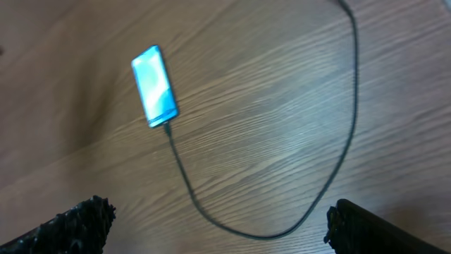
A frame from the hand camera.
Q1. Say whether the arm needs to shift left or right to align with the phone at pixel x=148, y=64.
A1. left

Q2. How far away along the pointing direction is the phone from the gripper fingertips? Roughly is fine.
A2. 407 millimeters

